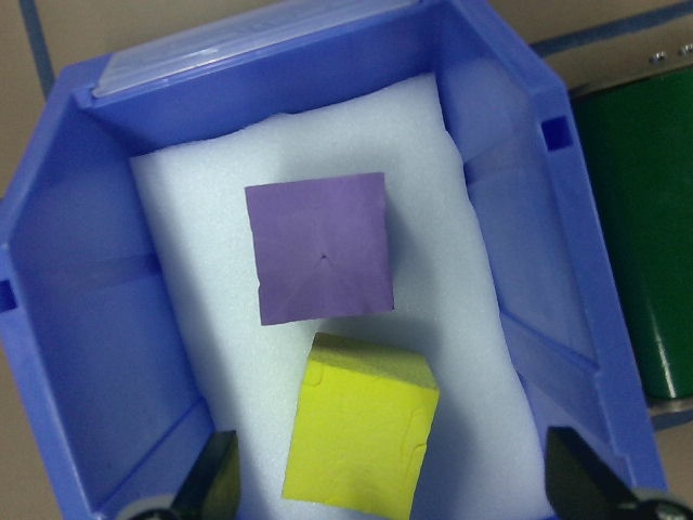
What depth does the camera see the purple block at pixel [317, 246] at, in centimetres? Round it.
21 cm, roughly.

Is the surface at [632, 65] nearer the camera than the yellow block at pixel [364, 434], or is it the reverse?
It looks like the yellow block at pixel [364, 434] is nearer.

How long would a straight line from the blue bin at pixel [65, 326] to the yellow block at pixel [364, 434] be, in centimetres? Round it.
I get 13 cm.

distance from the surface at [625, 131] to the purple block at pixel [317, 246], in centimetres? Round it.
roughly 15 cm

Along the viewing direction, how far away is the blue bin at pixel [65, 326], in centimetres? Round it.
19 cm or so.

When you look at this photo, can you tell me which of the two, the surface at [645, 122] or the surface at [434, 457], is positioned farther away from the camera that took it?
The surface at [434, 457] is further.

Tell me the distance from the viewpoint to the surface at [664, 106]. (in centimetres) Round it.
22 cm, roughly.

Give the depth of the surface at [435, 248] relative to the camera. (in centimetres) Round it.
Somewhere near 27 cm.

